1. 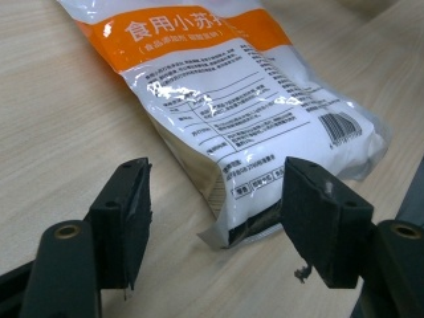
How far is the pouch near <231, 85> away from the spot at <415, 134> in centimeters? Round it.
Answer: 17 cm.
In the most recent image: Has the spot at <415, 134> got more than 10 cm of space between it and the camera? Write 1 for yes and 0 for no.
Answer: 1
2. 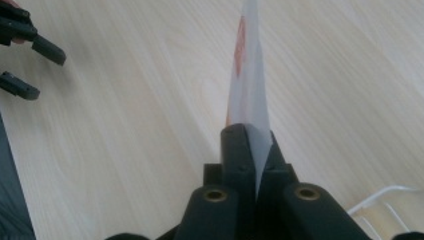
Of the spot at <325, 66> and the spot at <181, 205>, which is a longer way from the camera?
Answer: The spot at <325, 66>.
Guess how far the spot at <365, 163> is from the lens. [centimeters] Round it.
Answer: 33 cm.
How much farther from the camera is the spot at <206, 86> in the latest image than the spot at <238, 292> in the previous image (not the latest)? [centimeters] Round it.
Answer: 25 cm.
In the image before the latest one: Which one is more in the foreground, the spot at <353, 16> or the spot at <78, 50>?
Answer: The spot at <78, 50>.
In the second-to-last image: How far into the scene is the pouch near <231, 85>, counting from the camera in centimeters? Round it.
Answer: 15 cm.
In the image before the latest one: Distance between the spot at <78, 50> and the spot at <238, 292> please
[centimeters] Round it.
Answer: 15 cm.
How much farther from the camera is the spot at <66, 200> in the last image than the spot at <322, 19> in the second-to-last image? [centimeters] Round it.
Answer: 6 cm.
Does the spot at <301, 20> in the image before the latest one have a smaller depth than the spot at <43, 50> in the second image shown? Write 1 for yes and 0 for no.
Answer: 1
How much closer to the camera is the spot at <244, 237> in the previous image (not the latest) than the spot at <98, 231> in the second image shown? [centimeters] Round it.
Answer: 20 cm.
